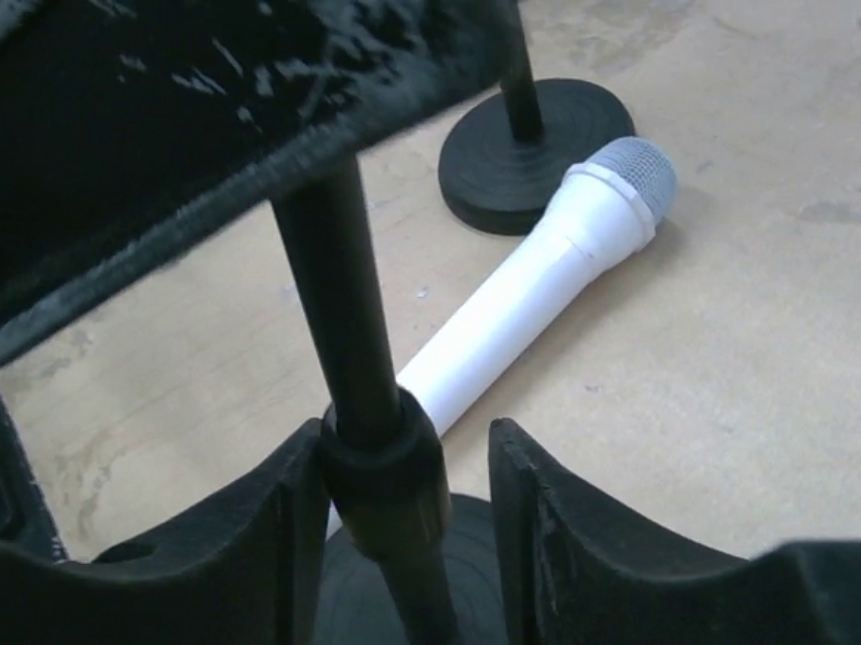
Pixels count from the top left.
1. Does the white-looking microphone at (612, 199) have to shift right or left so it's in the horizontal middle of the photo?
left
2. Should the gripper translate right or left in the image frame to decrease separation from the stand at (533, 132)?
right
